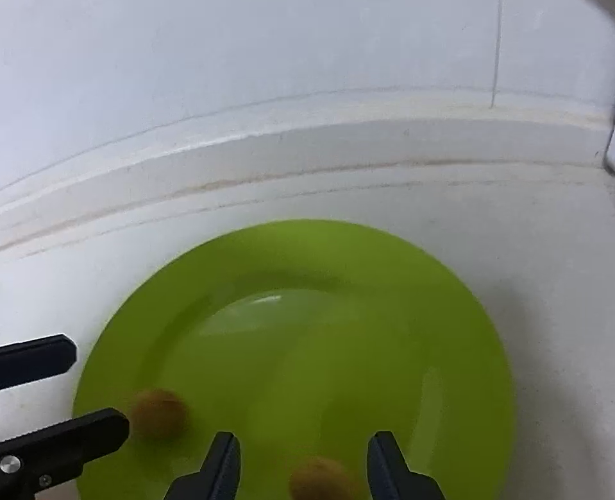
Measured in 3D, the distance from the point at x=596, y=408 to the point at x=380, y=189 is 8.4in.
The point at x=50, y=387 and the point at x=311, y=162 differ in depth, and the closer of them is the point at x=50, y=387.
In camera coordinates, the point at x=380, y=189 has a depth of 11.8in.
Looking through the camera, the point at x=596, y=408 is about 6.0in away.
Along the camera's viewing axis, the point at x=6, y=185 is 12.5in out.
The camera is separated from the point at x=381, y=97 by 11.6in.
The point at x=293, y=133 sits 11.9in from the camera.
